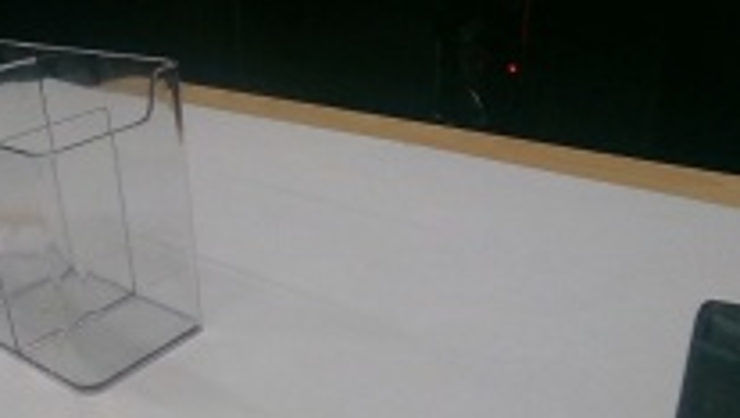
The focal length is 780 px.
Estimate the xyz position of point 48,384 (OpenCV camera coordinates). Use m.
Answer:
(-0.113, 0.062, 0.256)

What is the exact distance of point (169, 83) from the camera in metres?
0.251

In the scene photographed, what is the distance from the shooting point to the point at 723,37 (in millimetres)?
1692

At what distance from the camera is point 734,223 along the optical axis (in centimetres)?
38.6

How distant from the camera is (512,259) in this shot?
35.2 centimetres

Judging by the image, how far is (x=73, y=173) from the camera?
224mm

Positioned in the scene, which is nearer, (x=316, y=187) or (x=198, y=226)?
(x=198, y=226)

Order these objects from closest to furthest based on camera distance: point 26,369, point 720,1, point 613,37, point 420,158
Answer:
point 26,369 → point 420,158 → point 720,1 → point 613,37

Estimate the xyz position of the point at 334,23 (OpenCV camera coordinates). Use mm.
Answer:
(-81, -381, 1658)

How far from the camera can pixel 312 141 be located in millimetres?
504

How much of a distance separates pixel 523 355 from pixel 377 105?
4.896ft

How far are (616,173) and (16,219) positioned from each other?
13.93 inches

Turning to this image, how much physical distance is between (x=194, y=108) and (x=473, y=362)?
0.374 metres

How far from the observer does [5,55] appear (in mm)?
308

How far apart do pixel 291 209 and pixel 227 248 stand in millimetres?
53

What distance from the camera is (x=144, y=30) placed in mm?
1451

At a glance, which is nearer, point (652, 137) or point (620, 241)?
point (620, 241)
